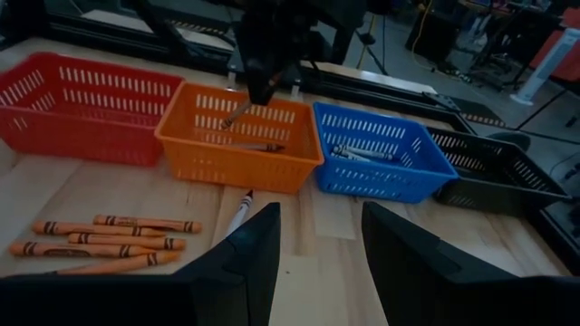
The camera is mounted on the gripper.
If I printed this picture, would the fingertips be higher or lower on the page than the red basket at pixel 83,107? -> In the picture, the fingertips appear lower than the red basket at pixel 83,107.
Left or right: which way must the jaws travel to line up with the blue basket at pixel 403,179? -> I'm going with right.
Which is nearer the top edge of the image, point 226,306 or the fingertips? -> The fingertips are closer to the top edge than point 226,306.
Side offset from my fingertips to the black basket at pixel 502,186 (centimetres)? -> Estimate: 22 centimetres to the right.
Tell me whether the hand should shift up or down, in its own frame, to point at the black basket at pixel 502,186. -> The gripper should go down.
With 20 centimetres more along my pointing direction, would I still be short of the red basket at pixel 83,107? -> Yes
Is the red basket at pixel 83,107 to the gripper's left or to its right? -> My answer: left.
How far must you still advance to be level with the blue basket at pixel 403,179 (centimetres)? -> 19 centimetres or so.
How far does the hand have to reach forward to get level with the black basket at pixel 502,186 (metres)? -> That'd be 0.20 metres.
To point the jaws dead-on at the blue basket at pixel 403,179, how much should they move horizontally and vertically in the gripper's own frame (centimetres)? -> The gripper should go 11 centimetres to the right and 7 centimetres down.
